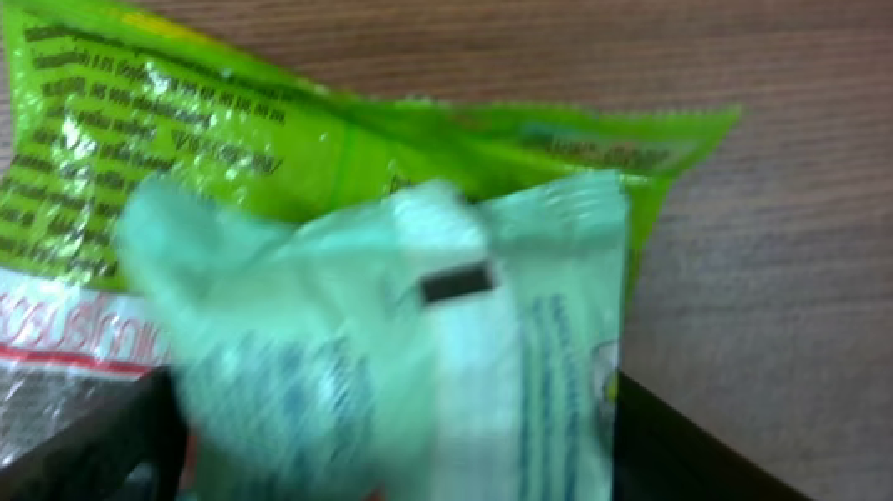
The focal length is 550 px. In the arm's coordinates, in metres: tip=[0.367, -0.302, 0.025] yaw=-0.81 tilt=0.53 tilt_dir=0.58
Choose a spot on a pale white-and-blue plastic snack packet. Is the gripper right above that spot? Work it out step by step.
Pale white-and-blue plastic snack packet: pixel (393, 329)
Going straight down, the gripper lands at: (380, 395)
Offset right in the image ≈ -0.001 m
Offset up in the image ≈ 0.016 m
Image right, in the arm's axes = (cos(yaw), sin(yaw)) = (cos(-0.81), sin(-0.81)) = (0.689, -0.724)
Image up, in the arm's axes = (-sin(yaw), cos(yaw)) = (0.724, 0.689)
Move = offset right × image right + offset up × image up = -0.001 × (0.689, -0.724) + 0.016 × (0.724, 0.689) = (0.011, 0.012) m
Target = tip + move = (0.367, -0.302) + (0.011, 0.012) = (0.378, -0.290) m
Distance to move = √(0.011² + 0.012²) = 0.016 m
Lined up (within 0.02 m)? 0.016 < 0.02, so yes
